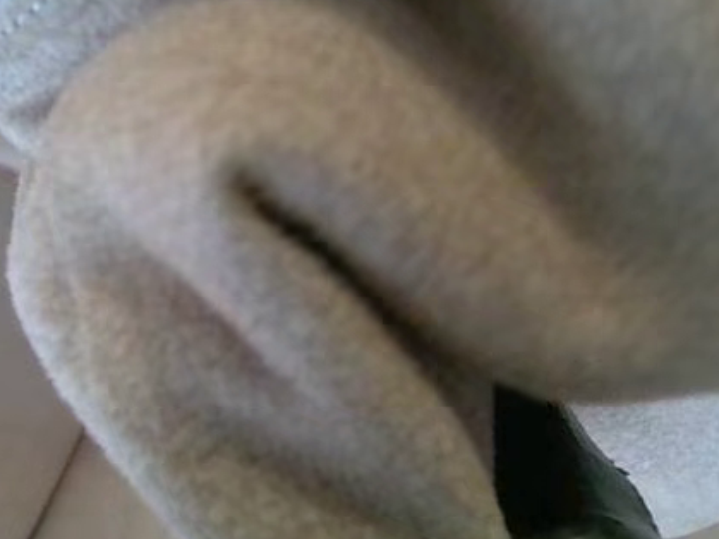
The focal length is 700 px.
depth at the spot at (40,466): 96 cm
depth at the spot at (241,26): 6 cm
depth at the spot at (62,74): 7 cm
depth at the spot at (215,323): 6 cm
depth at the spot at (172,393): 6 cm
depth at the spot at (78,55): 6 cm
